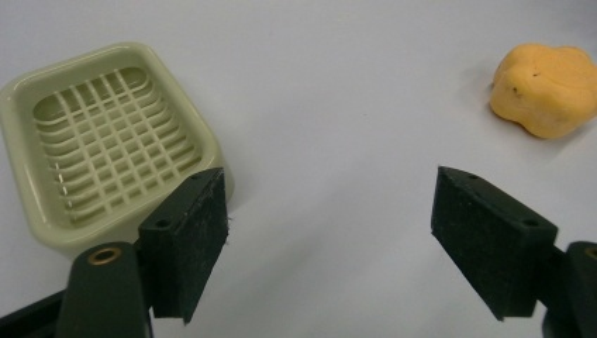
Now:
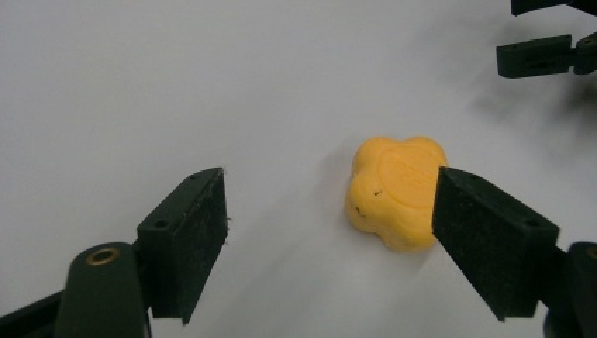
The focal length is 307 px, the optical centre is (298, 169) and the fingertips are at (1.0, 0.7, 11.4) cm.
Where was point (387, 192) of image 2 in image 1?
[545, 75]
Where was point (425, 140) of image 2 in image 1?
[575, 48]
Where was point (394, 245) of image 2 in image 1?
[542, 126]
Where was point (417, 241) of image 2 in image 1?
[572, 115]
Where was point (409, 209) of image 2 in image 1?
[565, 88]
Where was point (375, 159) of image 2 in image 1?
[529, 55]
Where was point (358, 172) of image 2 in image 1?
[509, 68]
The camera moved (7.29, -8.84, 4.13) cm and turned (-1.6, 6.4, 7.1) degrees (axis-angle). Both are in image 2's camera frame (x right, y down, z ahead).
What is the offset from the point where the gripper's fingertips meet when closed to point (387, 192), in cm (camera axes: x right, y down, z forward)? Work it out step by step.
Same point in image 1: (545, 75)
Lens distortion: small
Corrected for the turn = (545, 75) rotated by (1.6, -6.4, -7.1) degrees = (482, 47)
Disparity in y = 47 - 192 = -145 px
Pixels from centre = 47 - 169 = -122 px
Depth = (focal length × move down - pixels from centre × move ahead) / disparity = (307 × (-8.84) - (-122) × 4.13) / (-145) = (-2713.88 - (-503.86)) / (-145) = -2210.02 / (-145) = 15.2 cm
Right of the camera = (x - centre x) × depth / focal length = (387 - 298) × 15.2 / 307 = 4.4 cm
Down from the camera = (y - centre y) × depth / focal length = (192 - 169) × 15.2 / 307 = 1.1 cm
From the fingertips = (right, down, depth) - fingertips = (4.4, 1.1, 15.2) - (1.0, 0.7, 11.4) = (3.4, 0.4, 3.8) cm
Between the fingers? no
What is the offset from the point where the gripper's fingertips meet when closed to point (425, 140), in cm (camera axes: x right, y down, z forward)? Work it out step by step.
Same point in image 1: (575, 48)
Lens distortion: small
Corrected for the turn = (575, 48) rotated by (1.6, -6.4, -7.1) degrees = (505, 20)
Disparity in y = 20 - 140 = -120 px
Pixels from centre = 20 - 169 = -149 px
Depth = (focal length × move down - pixels from centre × move ahead) / disparity = (307 × (-8.84) - (-149) × 4.13) / (-120) = (-2713.88 - (-615.37)) / (-120) = -2098.51 / (-120) = 17.5 cm
Right of the camera = (x - centre x) × depth / focal length = (425 - 298) × 17.5 / 307 = 7.2 cm
Down from the camera = (y - centre y) × depth / focal length = (140 - 169) × 17.5 / 307 = -1.7 cm
From the fingertips = (right, down, depth) - fingertips = (7.2, -1.7, 17.5) - (1.0, 0.7, 11.4) = (6.2, -2.4, 6.1) cm
Between the fingers? no
